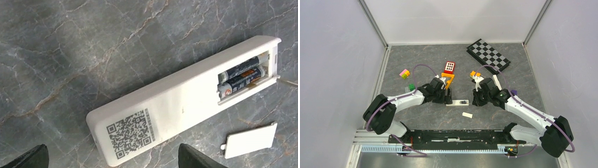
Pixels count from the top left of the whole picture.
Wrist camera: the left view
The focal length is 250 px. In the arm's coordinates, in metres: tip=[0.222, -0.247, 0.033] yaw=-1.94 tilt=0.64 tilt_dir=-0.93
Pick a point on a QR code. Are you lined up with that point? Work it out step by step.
QR code: at (132, 131)
Going straight down, the gripper lands at: (109, 147)
Gap right in the image ≈ 0.015 m
Gap up in the image ≈ 0.009 m
Image right, in the arm's axes = (cos(yaw), sin(yaw)) = (cos(-1.94), sin(-1.94)) = (-0.361, -0.933)
Image up, in the arm's axes = (-sin(yaw), cos(yaw)) = (0.933, -0.361)
Move = gap right * image right + gap up * image up = 0.015 * (-0.361, -0.933) + 0.009 * (0.933, -0.361) = (0.003, -0.017) m
Goal = tip + move = (0.222, -0.247) + (0.003, -0.017) = (0.225, -0.264) m
Length of the move = sqrt(0.003^2 + (-0.017)^2) = 0.017 m
Lined up (within 0.02 m)? 0.017 < 0.02, so yes
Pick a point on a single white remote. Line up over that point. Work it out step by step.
Single white remote: at (168, 103)
Going straight down, the gripper lands at: (109, 147)
Gap right in the image ≈ 0.040 m
Gap up in the image ≈ 0.024 m
Image right, in the arm's axes = (cos(yaw), sin(yaw)) = (cos(-1.94), sin(-1.94)) = (-0.361, -0.933)
Image up, in the arm's axes = (-sin(yaw), cos(yaw)) = (0.933, -0.361)
Move = gap right * image right + gap up * image up = 0.040 * (-0.361, -0.933) + 0.024 * (0.933, -0.361) = (0.008, -0.046) m
Goal = tip + move = (0.222, -0.247) + (0.008, -0.046) = (0.230, -0.293) m
Length of the move = sqrt(0.008^2 + (-0.046)^2) = 0.047 m
Lined up already (within 0.02 m)? 0.047 >= 0.02, so no
